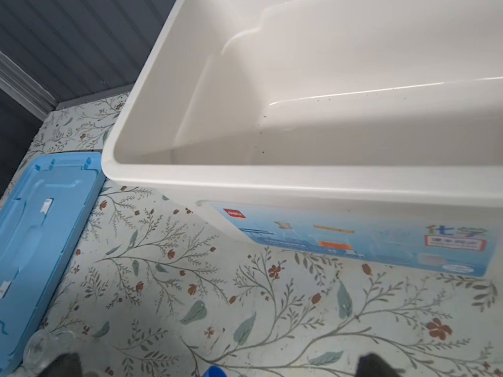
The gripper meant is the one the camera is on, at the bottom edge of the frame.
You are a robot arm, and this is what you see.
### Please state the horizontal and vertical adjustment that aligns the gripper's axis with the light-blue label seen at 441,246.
140 mm right and 38 mm down

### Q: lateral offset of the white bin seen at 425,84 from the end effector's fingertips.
214 mm right

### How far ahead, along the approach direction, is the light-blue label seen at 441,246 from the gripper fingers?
~103 mm

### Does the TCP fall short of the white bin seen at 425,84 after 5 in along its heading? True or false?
True

